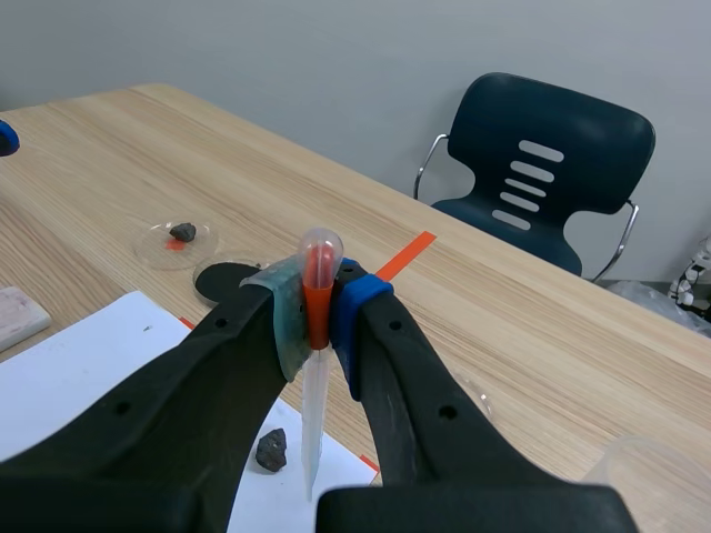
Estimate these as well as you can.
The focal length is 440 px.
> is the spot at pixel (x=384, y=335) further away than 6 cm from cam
Yes.
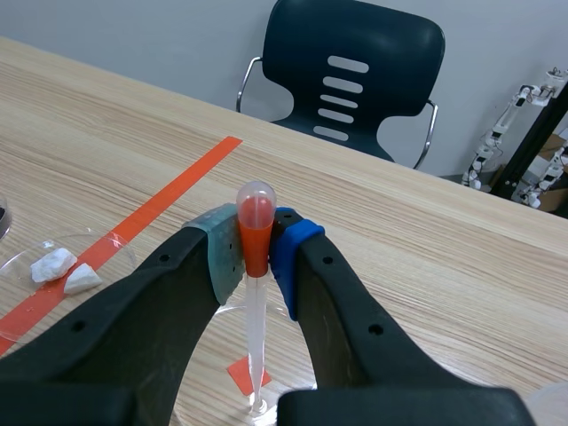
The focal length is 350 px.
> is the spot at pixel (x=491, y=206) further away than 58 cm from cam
No.
